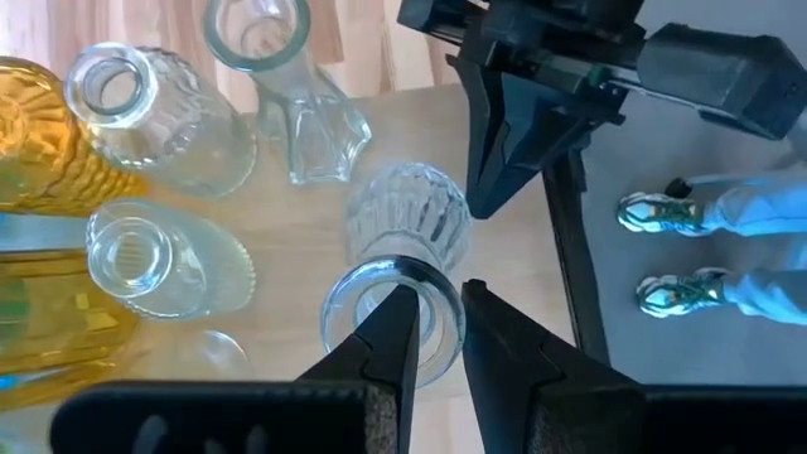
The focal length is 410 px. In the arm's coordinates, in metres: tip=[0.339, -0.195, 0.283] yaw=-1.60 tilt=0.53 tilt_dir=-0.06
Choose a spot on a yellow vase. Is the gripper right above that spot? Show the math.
Yellow vase: pixel (59, 180)
Where the gripper would land: (419, 303)
Error right in the image ≈ -0.171 m
Error up in the image ≈ 0.056 m
Image right, in the arm's axes = (cos(yaw), sin(yaw)) = (cos(-1.60), sin(-1.60)) = (-0.029, -1.000)
Image up, in the arm's axes = (-sin(yaw), cos(yaw)) = (1.000, -0.029)
Move = error right × image right + error up × image up = -0.171 × (-0.029, -1.000) + 0.056 × (1.000, -0.029) = (0.061, 0.169) m
Goal = tip + move = (0.339, -0.195) + (0.061, 0.169) = (0.400, -0.026) m
Length of the move = √(0.061² + 0.169²) = 0.180 m
Lined up (within 0.02 m)? 0.180 ≥ 0.02, so no
